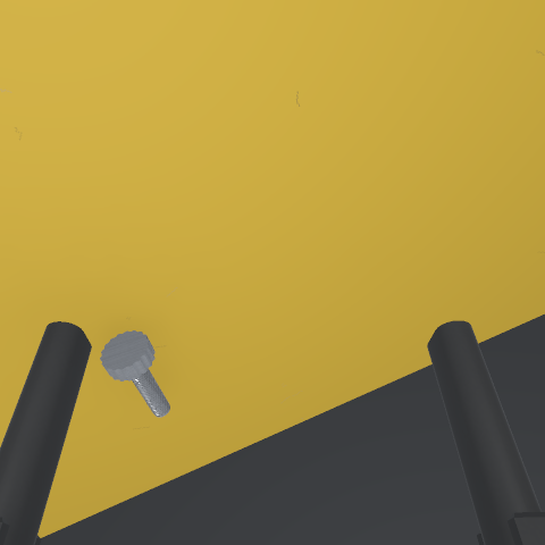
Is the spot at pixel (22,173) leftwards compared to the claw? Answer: Yes
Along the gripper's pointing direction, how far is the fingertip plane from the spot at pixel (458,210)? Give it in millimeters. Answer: 47 millimeters
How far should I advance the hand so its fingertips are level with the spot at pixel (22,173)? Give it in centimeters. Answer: 2 centimeters
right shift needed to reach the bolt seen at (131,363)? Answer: No
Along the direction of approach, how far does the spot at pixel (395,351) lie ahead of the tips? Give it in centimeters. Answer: 3 centimeters
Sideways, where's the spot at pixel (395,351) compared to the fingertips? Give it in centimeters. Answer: Right by 6 centimeters
